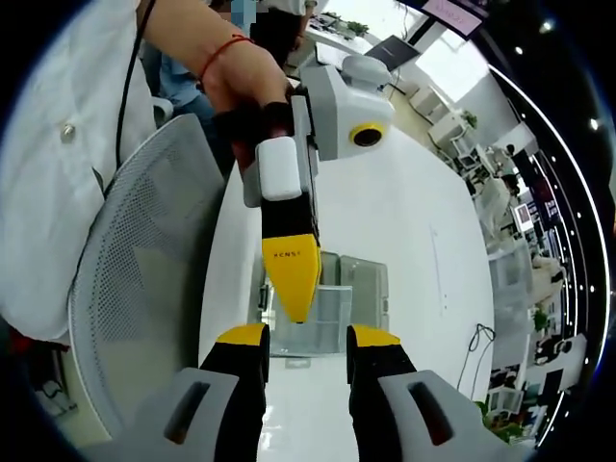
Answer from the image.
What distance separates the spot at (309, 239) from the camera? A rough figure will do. About 0.10 meters.
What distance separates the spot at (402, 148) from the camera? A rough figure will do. About 0.67 meters.
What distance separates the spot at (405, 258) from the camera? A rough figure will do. About 0.45 meters.
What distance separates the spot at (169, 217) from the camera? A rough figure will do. About 0.22 meters.
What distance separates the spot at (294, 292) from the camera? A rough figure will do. About 0.11 meters.
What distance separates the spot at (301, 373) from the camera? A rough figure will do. About 0.27 meters.
